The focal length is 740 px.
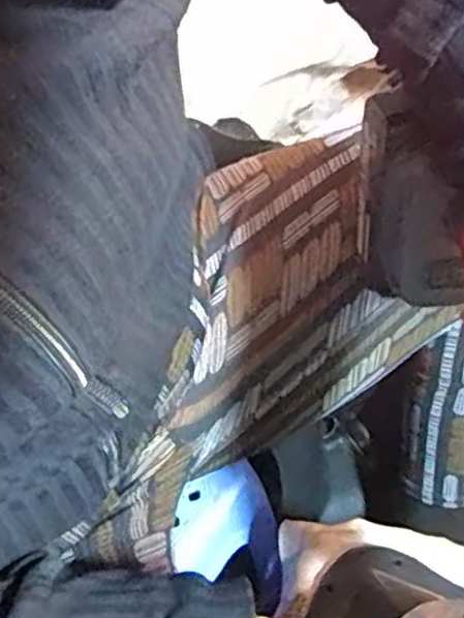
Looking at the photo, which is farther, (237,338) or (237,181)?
(237,181)

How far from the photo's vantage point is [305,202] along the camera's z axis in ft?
1.717

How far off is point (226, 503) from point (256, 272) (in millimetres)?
176

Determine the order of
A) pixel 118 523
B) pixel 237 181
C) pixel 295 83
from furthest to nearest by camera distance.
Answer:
1. pixel 295 83
2. pixel 237 181
3. pixel 118 523

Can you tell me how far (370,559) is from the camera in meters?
0.475

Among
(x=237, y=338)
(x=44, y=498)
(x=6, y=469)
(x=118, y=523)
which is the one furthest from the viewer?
(x=237, y=338)

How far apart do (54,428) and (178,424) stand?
0.563 ft

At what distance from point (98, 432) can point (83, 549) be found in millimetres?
125

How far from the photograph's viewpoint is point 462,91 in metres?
0.305

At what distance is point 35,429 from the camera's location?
28.8 centimetres

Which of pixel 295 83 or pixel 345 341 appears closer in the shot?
pixel 345 341

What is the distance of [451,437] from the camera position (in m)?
0.602

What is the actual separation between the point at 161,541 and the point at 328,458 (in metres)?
0.314

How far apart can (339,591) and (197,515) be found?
0.123 m

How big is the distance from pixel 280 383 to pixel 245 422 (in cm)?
3.6

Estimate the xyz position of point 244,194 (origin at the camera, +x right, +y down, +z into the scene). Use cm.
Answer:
(0.9, -7.7, 52.6)

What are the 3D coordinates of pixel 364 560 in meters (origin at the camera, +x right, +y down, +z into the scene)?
(0.088, 0.167, 0.474)

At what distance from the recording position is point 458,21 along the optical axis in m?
0.305

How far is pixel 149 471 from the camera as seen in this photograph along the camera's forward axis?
0.438 m

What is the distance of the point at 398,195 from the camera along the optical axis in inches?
15.07

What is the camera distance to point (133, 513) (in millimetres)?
423

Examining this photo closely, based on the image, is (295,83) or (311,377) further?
(295,83)

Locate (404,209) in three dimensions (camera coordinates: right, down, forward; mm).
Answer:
(87, -49, 381)
